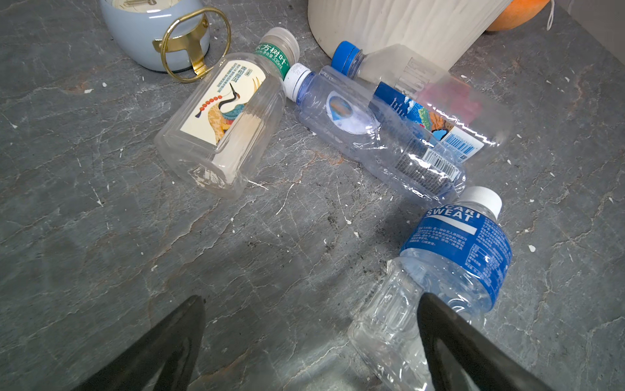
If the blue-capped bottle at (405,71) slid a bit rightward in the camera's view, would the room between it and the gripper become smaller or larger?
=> larger
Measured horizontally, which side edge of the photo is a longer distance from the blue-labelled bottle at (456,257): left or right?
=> left
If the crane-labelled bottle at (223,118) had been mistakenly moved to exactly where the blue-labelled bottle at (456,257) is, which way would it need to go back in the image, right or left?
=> left
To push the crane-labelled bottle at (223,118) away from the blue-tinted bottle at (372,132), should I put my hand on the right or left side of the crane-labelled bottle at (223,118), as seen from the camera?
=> right
